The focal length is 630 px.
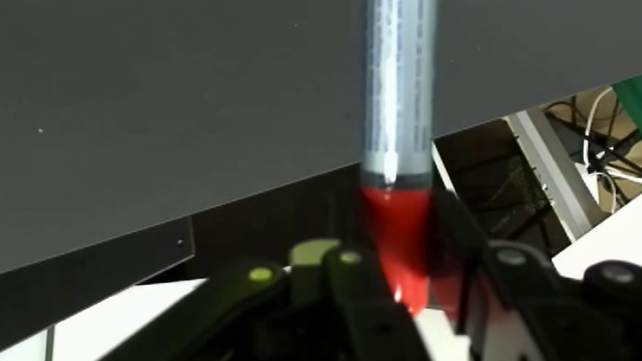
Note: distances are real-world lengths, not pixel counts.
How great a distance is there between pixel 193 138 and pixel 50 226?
0.453 ft

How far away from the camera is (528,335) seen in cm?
10.1

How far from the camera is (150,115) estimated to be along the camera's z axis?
39.8 cm

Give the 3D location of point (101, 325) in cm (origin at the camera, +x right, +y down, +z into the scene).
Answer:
(-36.6, 24.2, 104.6)

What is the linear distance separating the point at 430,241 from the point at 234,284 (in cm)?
6.4

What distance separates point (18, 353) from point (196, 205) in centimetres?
69.0

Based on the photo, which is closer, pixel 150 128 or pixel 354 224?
pixel 354 224

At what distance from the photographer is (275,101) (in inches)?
16.19

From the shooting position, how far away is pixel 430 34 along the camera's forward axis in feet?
0.495

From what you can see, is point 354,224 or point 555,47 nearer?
point 354,224

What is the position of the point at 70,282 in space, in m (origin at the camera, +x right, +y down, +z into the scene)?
(-0.335, 0.136, 0.834)

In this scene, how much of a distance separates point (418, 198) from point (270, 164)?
1.009 feet

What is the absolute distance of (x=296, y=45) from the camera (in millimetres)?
379

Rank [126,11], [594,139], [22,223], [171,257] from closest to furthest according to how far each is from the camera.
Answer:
[126,11] → [22,223] → [171,257] → [594,139]

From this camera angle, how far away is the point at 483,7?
0.387 m

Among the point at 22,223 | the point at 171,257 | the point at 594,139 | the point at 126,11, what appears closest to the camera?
the point at 126,11

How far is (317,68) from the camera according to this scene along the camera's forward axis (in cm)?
39.7

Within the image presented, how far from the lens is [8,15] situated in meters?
0.323

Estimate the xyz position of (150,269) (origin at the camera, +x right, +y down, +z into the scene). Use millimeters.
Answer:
(-212, 111, 782)

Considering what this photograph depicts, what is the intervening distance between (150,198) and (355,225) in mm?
343

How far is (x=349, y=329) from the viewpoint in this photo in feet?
0.322

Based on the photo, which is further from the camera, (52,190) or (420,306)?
(52,190)

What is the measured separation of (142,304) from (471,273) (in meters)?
0.995
